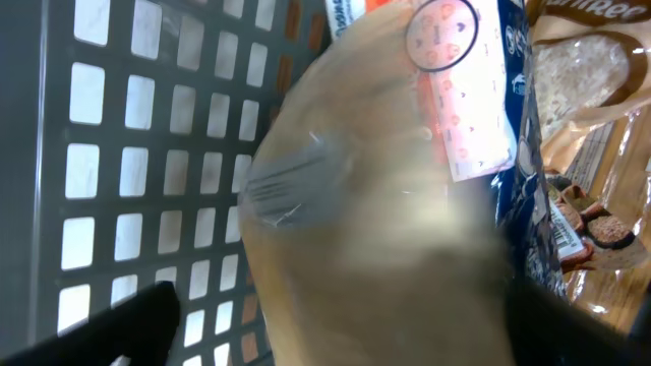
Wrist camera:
- lateral and vertical fingertip move to the tan packet at x=591, y=32 (cm): 12 right, 7 up
- depth at the tan packet at x=591, y=32 (cm): 15
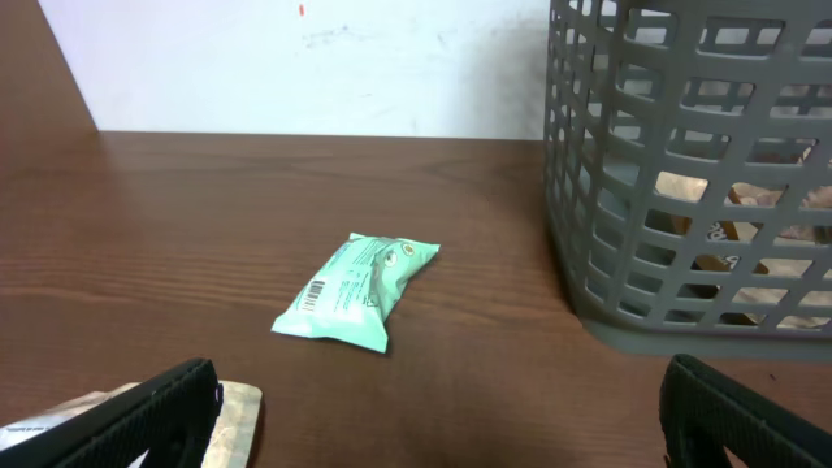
- depth at the teal packet (cm): 29
